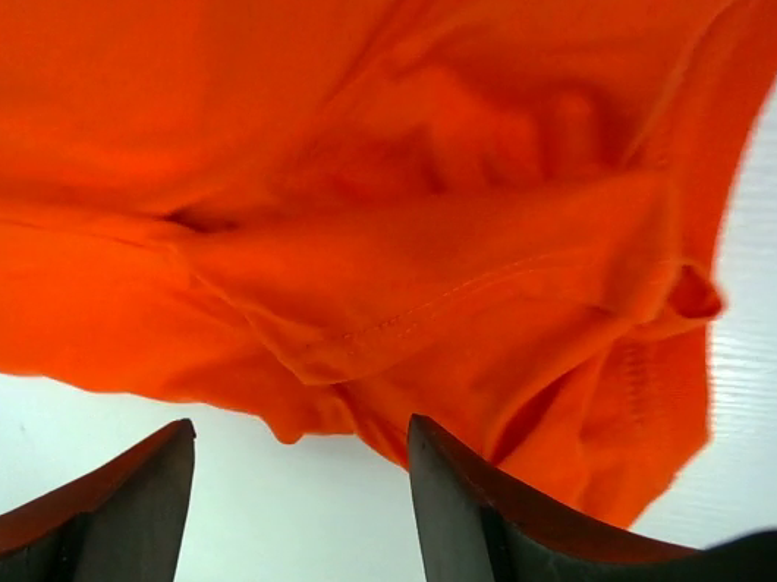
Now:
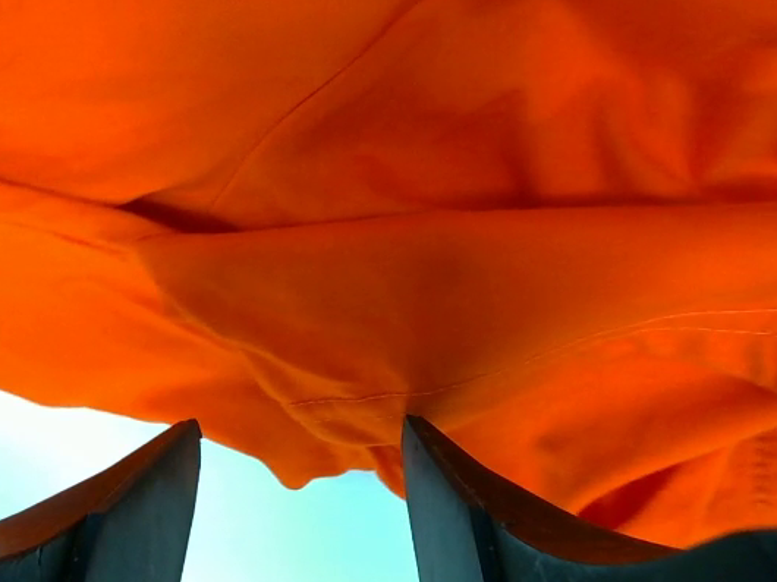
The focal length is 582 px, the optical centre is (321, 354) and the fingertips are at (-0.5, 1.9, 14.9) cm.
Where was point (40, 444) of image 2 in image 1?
[80, 434]
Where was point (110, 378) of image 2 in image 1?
[146, 363]
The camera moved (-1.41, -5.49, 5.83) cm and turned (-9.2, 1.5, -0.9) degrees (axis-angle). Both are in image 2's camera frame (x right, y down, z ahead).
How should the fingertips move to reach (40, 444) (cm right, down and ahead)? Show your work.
In image 1: (80, 434)
Lens distortion: small
Without the rotation = (80, 434) rotated by (9.2, -1.5, 0.9) degrees = (64, 336)
Shift in y = 336 - 444 = -108 px
Pixels from centre = 336 - 354 = -18 px
Depth = (focal length · move down - pixels from centre · move ahead) / shift = (582 · (-5.49) - (-18) · 5.83) / (-108) = (-3195.18 - (-104.94)) / (-108) = -3090.24 / (-108) = 28.6 cm
Right of the camera ≈ -14.0 cm
Down from the camera ≈ 4.5 cm
From the fingertips = (right, down, depth) - fingertips = (-14.0, 4.5, 28.6) - (-0.5, 1.9, 14.9) = (-13.5, 2.6, 13.7) cm
Between the fingers? no
